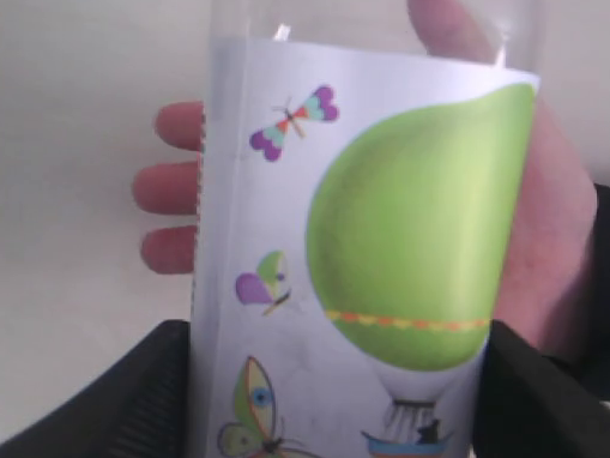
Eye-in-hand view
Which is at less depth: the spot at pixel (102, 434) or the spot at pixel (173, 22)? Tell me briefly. The spot at pixel (102, 434) is nearer.
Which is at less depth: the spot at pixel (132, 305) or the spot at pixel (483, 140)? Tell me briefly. The spot at pixel (483, 140) is nearer.
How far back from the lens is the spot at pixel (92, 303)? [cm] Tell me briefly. 27.8 cm from the camera.
